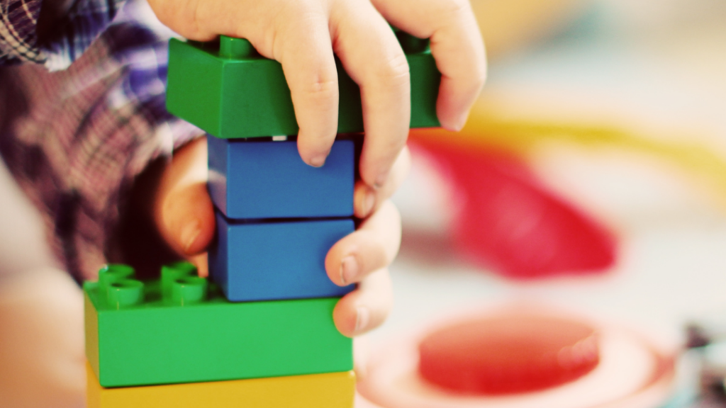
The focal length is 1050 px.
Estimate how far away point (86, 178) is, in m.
0.386
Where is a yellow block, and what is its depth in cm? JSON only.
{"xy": [232, 394], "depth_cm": 25.6}
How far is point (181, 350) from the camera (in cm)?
25.3
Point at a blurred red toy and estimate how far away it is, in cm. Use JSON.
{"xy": [515, 214], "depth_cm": 50.9}
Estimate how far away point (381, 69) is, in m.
0.240
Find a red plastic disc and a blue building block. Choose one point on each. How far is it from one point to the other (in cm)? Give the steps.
Red plastic disc: at (509, 354), depth ~ 39.5 cm
Blue building block: at (279, 179), depth ~ 25.1 cm
Offset across the image ~ 9.8 cm
Depth offset = 39.5 - 25.1 = 14.4 cm
Straight-line distance = sqrt(offset across the image**2 + depth offset**2) = sqrt(9.8**2 + 14.4**2) = 17.4 cm
